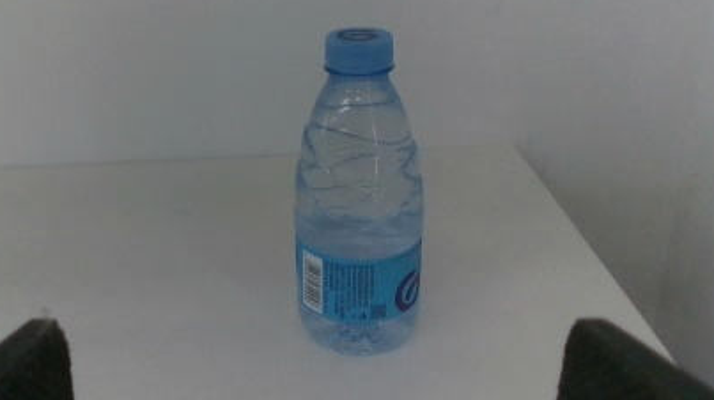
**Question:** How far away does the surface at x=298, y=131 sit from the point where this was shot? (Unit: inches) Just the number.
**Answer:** 25.6

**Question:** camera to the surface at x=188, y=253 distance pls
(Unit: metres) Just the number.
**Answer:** 0.521

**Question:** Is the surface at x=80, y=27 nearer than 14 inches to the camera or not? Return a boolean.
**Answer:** false

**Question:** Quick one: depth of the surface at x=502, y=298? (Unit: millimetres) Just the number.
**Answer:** 485

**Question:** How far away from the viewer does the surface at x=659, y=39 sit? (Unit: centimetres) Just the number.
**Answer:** 64.5

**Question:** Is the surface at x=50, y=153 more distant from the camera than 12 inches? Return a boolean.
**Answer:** true

